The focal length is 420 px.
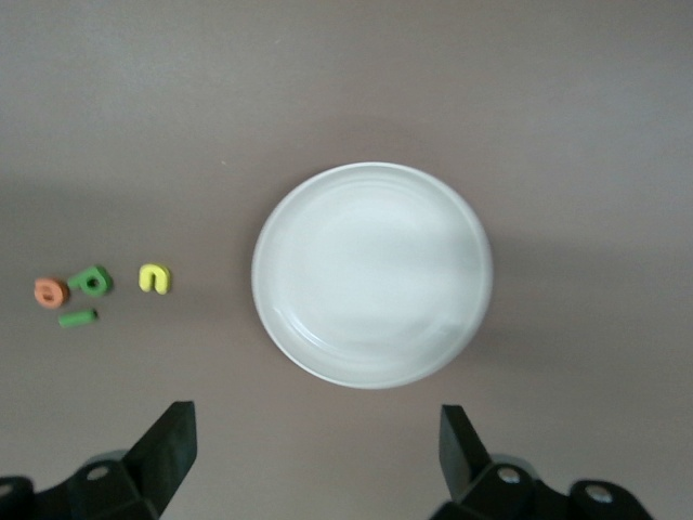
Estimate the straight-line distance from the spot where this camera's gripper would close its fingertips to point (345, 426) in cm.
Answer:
27.0

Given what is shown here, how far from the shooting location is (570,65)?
333 millimetres

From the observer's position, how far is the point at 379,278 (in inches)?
14.59

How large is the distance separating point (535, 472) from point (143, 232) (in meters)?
0.45

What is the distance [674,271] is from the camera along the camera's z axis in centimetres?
37.4

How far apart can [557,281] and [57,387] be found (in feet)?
1.59

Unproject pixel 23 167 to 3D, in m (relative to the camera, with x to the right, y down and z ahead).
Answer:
(-0.277, -0.080, 0.353)

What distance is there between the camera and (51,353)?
15.57 inches

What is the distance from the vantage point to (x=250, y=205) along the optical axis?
361 millimetres

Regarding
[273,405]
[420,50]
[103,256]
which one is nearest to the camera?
[420,50]

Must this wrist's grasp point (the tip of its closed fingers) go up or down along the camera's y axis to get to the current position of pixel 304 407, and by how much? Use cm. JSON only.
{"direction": "down", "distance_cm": 8.3}

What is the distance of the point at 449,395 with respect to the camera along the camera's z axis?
0.40 metres

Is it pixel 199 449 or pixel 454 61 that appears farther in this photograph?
pixel 199 449

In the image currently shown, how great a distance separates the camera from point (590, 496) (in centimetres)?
9.5

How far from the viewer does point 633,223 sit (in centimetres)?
36.4

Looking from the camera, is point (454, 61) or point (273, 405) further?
point (273, 405)

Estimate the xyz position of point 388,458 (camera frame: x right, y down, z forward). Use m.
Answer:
(0.039, 0.199, 0.421)

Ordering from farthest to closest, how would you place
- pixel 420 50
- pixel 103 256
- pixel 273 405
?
pixel 273 405 > pixel 103 256 > pixel 420 50

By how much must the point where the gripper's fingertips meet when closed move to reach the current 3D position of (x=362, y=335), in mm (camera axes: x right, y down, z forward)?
(23, 8, 220)

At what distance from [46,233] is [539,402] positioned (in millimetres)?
483

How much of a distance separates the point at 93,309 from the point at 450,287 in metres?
0.33

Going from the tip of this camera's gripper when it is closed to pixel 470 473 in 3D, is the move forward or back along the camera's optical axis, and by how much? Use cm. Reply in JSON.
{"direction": "back", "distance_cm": 5.0}

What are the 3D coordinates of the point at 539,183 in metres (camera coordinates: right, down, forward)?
(0.163, -0.067, 0.356)

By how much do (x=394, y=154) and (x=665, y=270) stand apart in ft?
0.87

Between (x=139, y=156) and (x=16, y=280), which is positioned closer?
(x=139, y=156)

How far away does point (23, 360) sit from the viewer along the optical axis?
0.40 meters

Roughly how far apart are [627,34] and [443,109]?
0.15 meters
